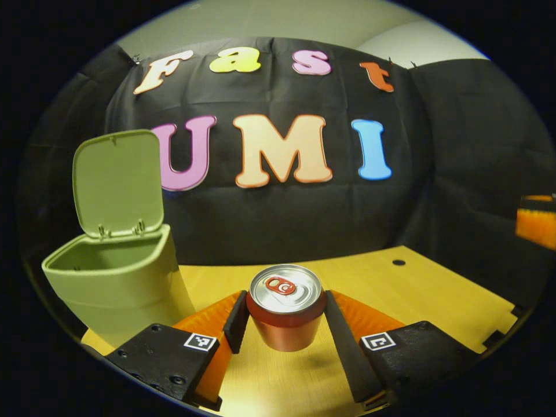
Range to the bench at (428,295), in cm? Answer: 32.9
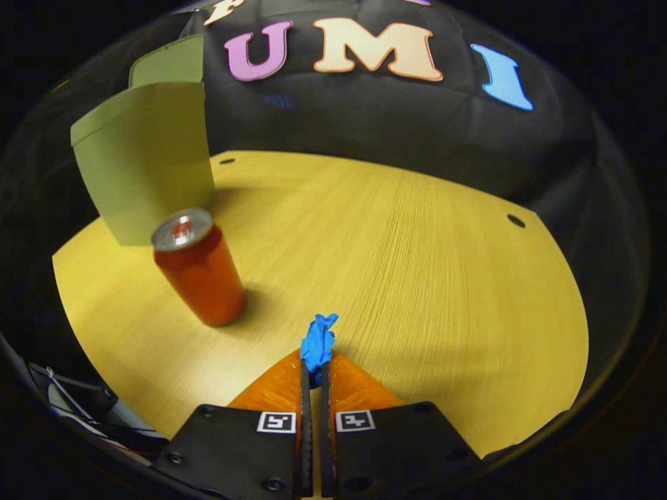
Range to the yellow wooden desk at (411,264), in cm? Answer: 29.3
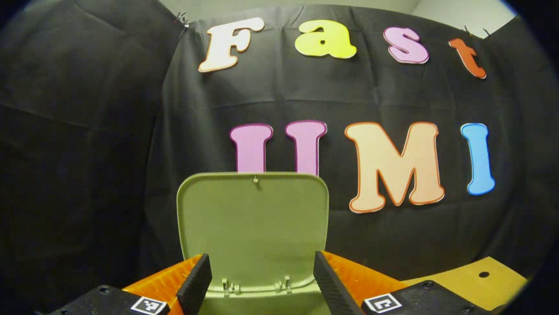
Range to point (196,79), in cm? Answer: 71.4
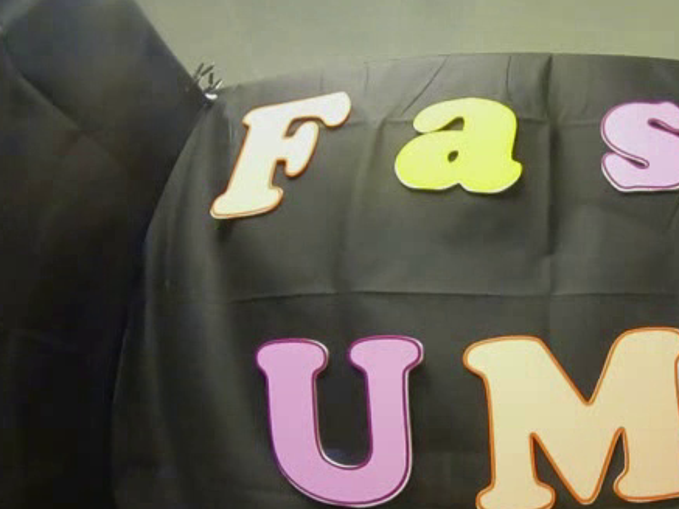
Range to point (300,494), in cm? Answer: 73.6
